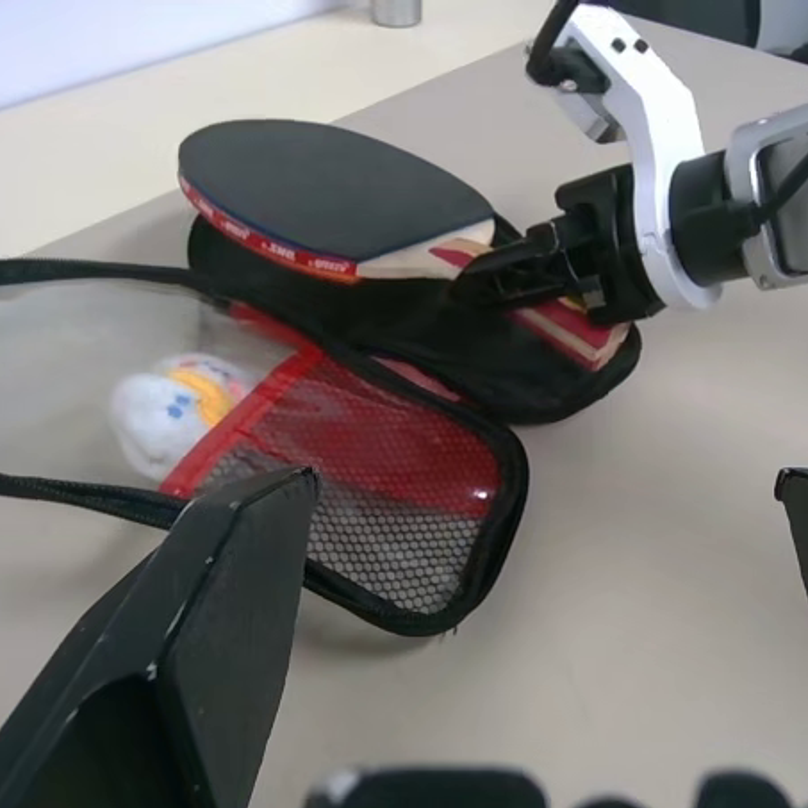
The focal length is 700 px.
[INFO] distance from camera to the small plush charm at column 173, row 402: 10.2 in.
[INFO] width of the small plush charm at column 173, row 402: 2.1 in.
